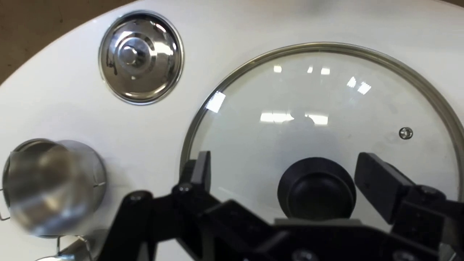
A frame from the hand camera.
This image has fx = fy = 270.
[request] Can you see whether the dark knob or the lid @ (140, 59) is farther from the camera?
[reply] lid
[request] How far should the jaws open to grab the lid @ (140, 59) (centimeters)? Digits only.
[reply] 9.2
